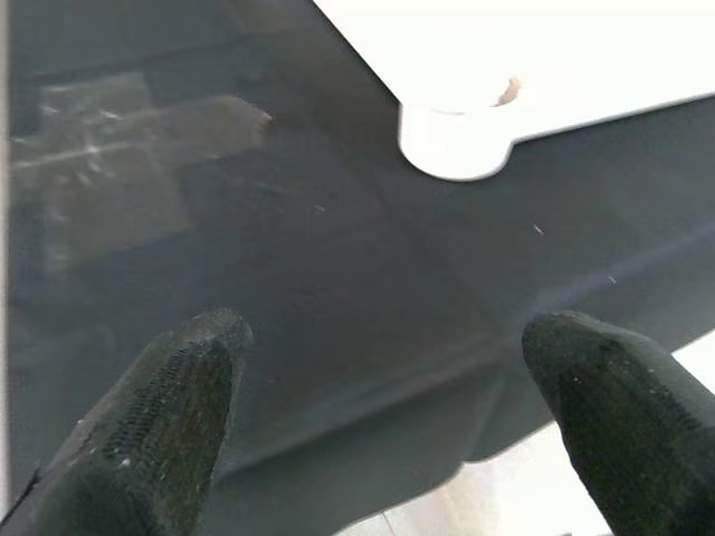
* **farther target (the point at (212, 459), the point at (432, 179)):** The point at (432, 179).
* **the point at (304, 48) z distance from camera:** 31 cm.
* **further back: the point at (202, 18) or the point at (282, 278):** The point at (202, 18).
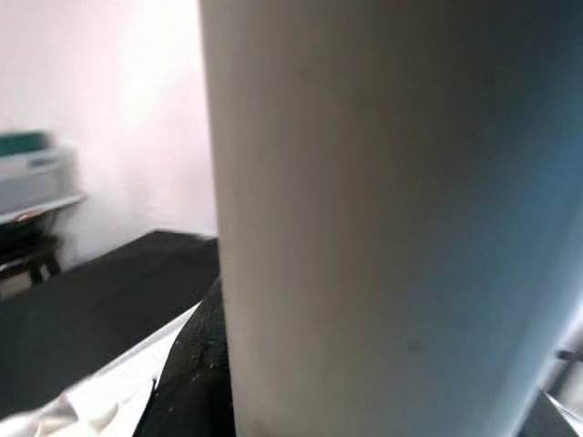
* **farther target (the point at (437, 188), the point at (189, 331)):** The point at (189, 331).
* **the point at (272, 407) z distance from camera:** 6 cm.
* **further back: the point at (222, 359) or the point at (351, 59):** The point at (222, 359).
